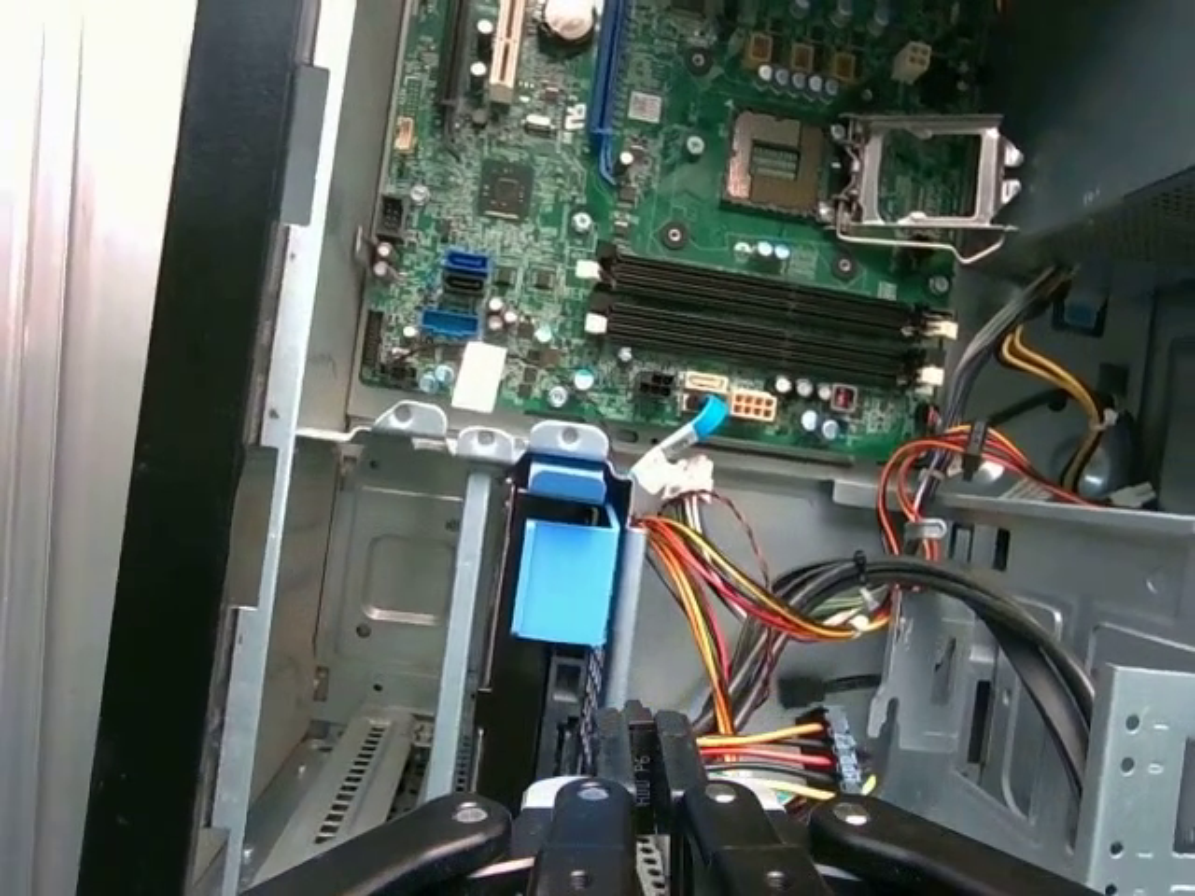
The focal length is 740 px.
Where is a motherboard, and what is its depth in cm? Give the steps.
Pixel: (617, 178)
Edge pixels: (387, 160), (926, 230)
Apparent size = sqrt((926 - 387)^2 + (230 - 160)^2) = 544 px
Real size ≈ 22.2 cm
Distance from the camera = focal length * real size / apparent size = 740 * 22.2 / 544 = 30.2 cm
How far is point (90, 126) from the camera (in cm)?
29.7
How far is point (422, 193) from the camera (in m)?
0.290
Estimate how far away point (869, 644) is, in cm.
32.8
